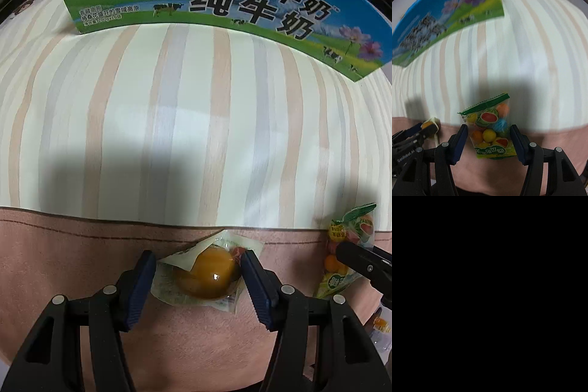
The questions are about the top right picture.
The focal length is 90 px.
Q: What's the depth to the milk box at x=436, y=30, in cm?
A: 11.0 centimeters
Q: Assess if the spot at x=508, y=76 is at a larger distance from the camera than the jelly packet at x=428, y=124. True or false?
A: False
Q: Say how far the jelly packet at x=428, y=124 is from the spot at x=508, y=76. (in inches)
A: 6.2 inches
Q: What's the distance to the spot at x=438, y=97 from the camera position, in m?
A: 0.142 meters
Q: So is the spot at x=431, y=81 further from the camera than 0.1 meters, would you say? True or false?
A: True
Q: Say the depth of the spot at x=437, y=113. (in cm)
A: 14.6 centimeters
